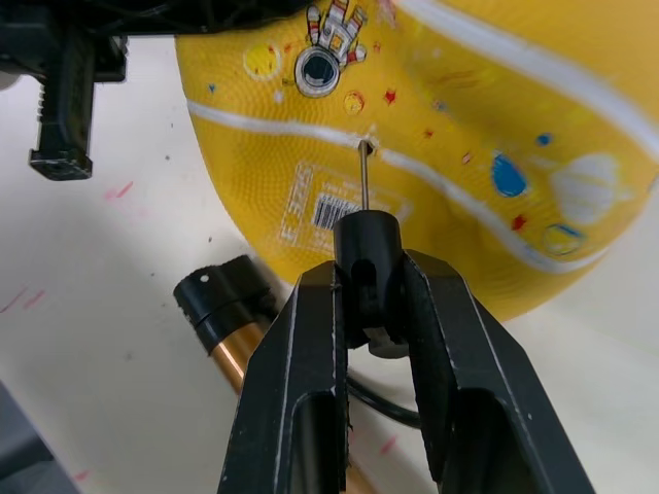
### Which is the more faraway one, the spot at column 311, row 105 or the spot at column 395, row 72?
spot at column 311, row 105

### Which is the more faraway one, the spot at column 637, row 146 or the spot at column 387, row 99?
spot at column 387, row 99

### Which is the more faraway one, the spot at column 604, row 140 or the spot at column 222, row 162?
spot at column 222, row 162

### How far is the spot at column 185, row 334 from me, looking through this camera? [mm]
220

